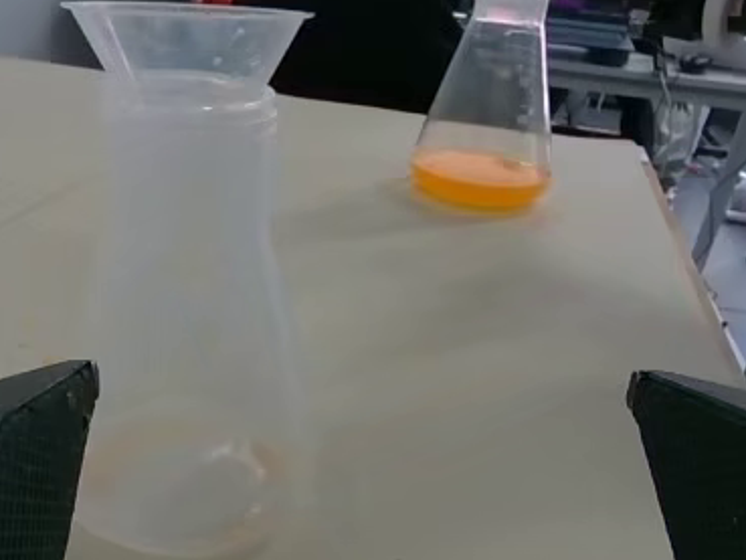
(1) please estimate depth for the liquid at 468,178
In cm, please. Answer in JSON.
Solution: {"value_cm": 51.3}
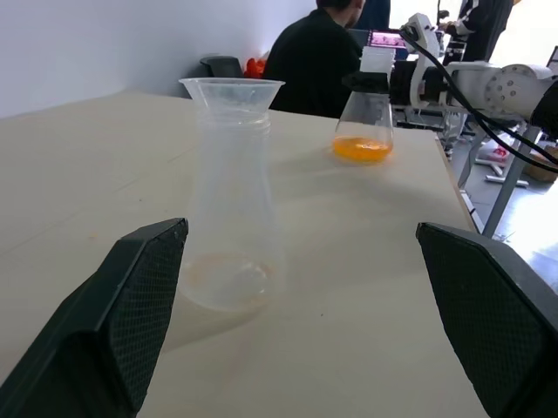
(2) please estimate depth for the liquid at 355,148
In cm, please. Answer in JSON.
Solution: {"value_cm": 49.6}
